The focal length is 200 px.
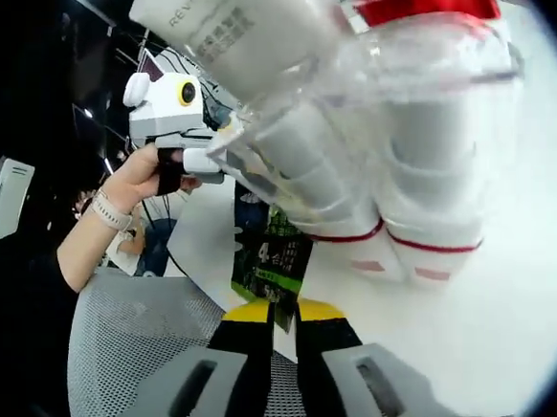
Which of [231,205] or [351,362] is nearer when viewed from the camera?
[351,362]

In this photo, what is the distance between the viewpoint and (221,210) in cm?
30.1

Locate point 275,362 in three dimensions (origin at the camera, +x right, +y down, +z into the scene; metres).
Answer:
(-0.004, 0.119, 0.124)

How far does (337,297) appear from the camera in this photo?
12.2 cm

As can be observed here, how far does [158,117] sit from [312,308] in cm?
18.5

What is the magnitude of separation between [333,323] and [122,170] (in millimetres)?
229

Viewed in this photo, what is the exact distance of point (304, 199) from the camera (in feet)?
0.15

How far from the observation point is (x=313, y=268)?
14.7 centimetres

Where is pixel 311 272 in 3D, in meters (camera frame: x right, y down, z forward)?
(0.025, 0.048, 0.146)

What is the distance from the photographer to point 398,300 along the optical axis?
94mm

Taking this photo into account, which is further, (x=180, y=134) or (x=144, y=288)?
(x=144, y=288)

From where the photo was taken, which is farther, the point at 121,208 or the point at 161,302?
the point at 161,302

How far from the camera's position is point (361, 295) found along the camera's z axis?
0.11 metres

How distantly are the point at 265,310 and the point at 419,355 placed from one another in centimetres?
9.2

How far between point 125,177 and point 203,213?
0.609 feet

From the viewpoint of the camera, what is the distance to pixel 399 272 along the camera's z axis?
7.6 cm

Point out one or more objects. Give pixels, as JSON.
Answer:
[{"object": "clear plastic holder", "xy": [401, 124]}, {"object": "green printed packet", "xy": [272, 262]}]

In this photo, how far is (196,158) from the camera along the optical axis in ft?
0.49
